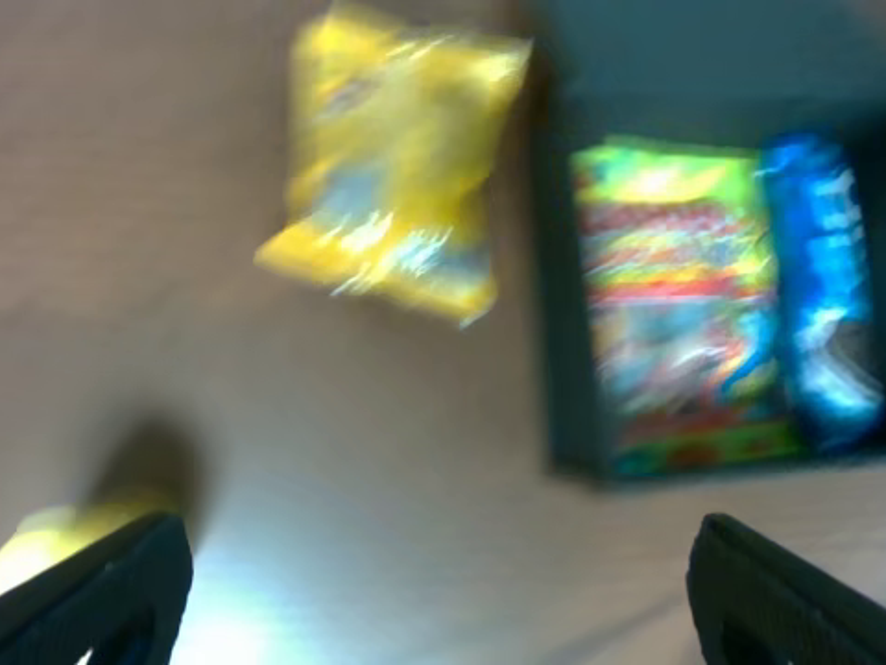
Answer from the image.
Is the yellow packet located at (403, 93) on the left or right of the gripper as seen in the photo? left
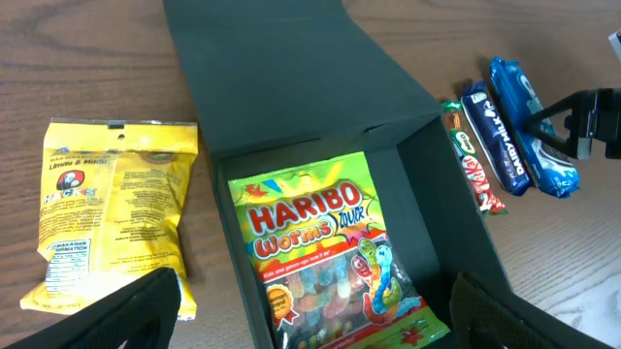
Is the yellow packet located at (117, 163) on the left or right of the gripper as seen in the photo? left
